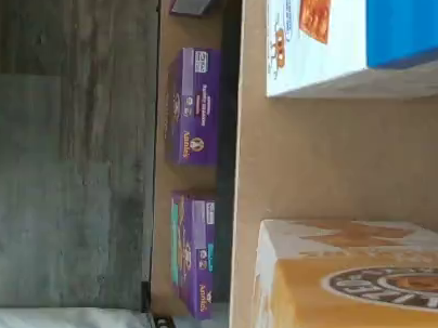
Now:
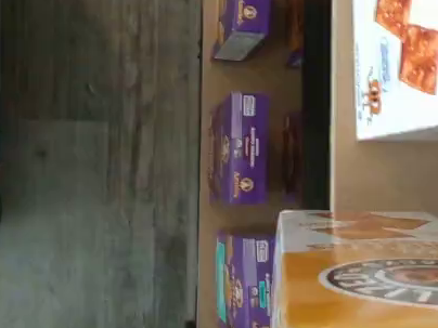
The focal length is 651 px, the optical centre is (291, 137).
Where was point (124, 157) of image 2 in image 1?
[78, 114]
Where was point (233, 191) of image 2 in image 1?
[183, 150]
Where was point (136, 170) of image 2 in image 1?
[90, 127]
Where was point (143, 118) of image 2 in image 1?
[99, 73]
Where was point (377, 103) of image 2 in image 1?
[282, 55]
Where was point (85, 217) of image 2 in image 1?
[36, 174]
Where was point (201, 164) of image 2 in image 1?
[157, 122]
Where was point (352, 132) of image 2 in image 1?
[263, 88]
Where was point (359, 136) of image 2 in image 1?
[268, 93]
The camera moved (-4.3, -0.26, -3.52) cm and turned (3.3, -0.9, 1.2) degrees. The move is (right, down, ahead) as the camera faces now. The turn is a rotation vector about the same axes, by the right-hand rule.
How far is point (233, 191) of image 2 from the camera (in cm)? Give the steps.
Same point in image 1: (183, 150)
Lens distortion: small
Corrected for the turn = (183, 150) rotated by (-3.3, 0.9, -1.2) degrees = (194, 190)
Parallax in x = 194 - 233 = -39 px
Pixels from centre = 194 - 291 = -97 px
Depth = (focal length * move right - pixels from centre * move ahead) / parallax = (651 * (-4.3) - (-97) * (-3.52)) / (-39) = (-2799.3 - 341.44) / (-39) = -3140.74 / (-39) = 80.5 cm
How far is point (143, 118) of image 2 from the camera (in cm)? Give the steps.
Same point in image 1: (99, 73)
Lens distortion: small
Corrected for the turn = (99, 73) rotated by (-3.3, 0.9, -1.2) degrees = (110, 115)
Parallax in x = 110 - 143 = -33 px
Pixels from centre = 110 - 291 = -181 px
Depth = (focal length * move right - pixels from centre * move ahead) / parallax = (651 * (-4.3) - (-181) * (-3.52)) / (-33) = (-2799.3 - 637.12) / (-33) = -3436.42 / (-33) = 104.1 cm
